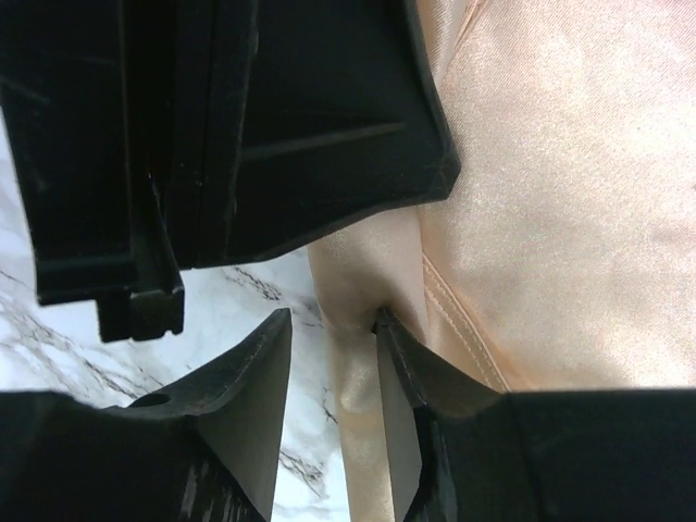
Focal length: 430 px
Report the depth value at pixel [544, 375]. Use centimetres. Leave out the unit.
15.4
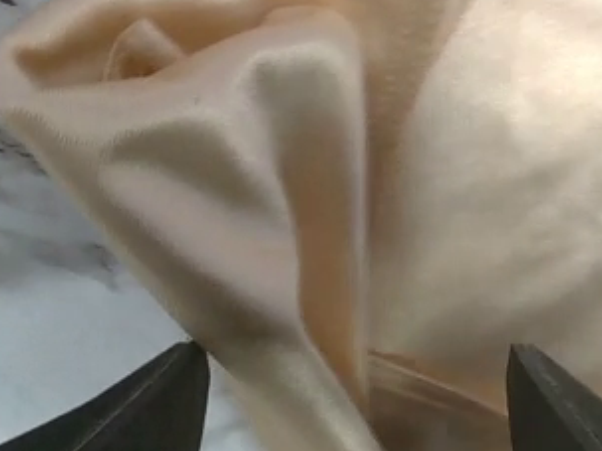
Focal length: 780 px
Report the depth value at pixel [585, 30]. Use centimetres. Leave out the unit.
18.9
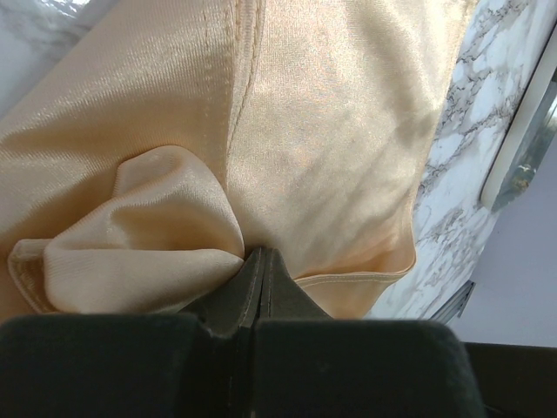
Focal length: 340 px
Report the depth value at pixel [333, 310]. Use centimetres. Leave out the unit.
22.8
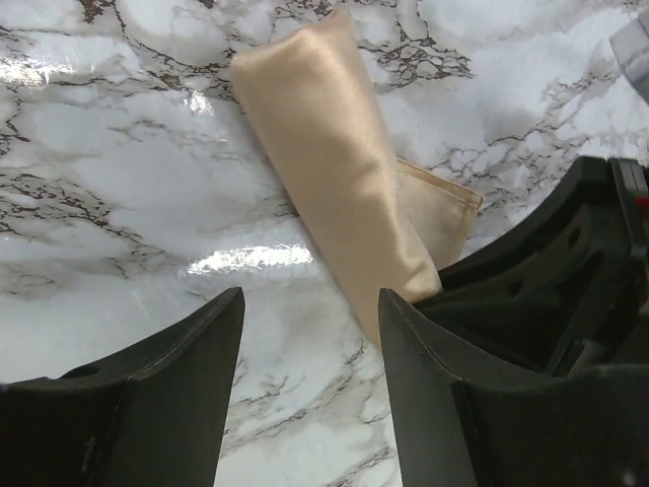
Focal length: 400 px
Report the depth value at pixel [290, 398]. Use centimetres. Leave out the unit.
22.9
